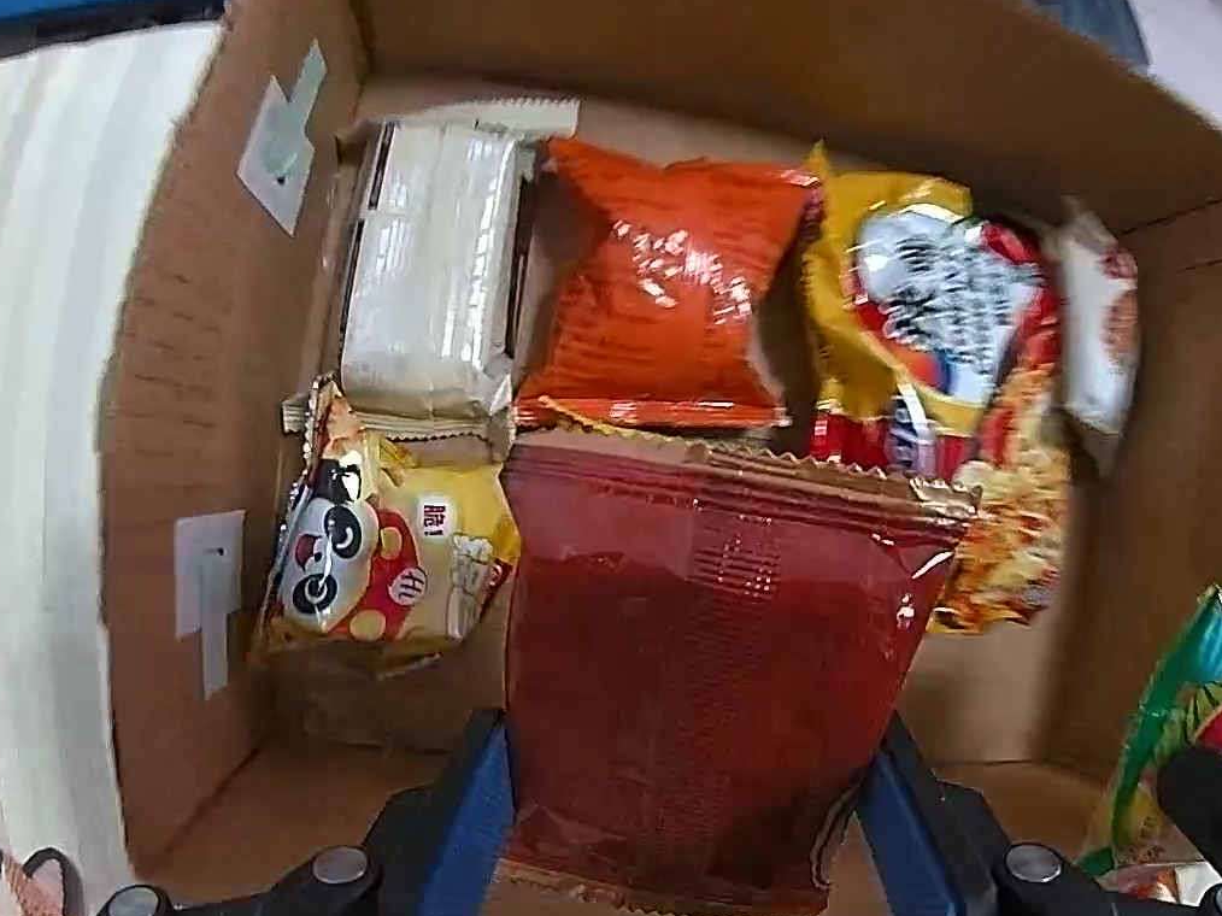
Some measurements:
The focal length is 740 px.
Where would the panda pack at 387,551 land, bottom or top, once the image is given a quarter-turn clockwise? top
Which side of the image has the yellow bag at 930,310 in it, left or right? right
